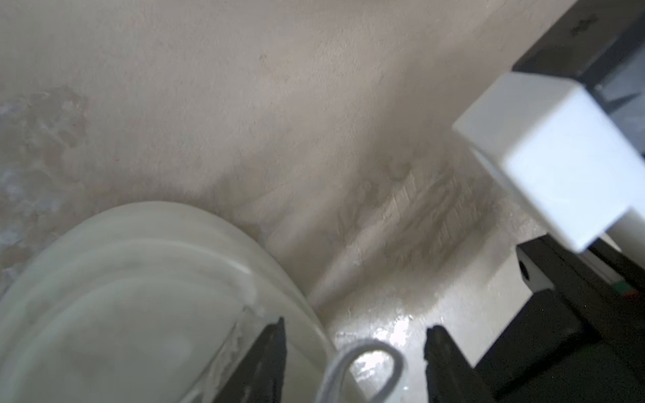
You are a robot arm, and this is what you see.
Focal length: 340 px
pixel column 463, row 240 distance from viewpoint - 18 cm.
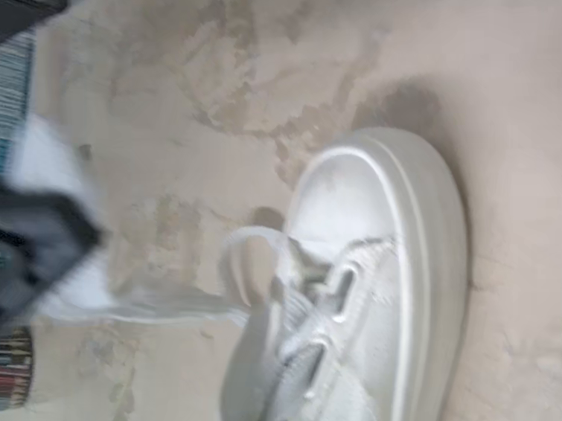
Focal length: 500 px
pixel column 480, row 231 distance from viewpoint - 22 cm.
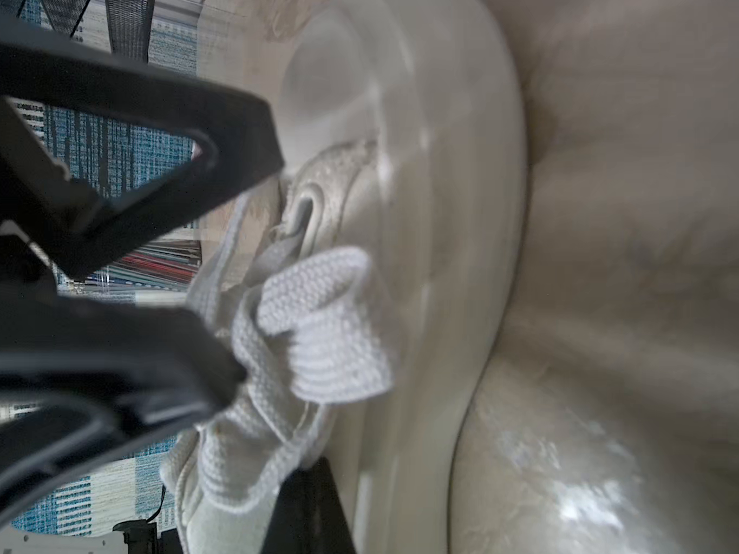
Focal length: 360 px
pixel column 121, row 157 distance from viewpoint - 61 cm.
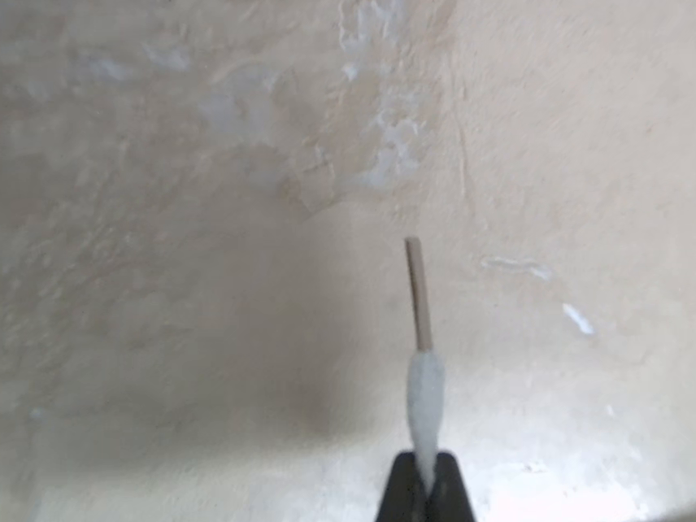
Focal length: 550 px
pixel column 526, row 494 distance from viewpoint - 13 cm.
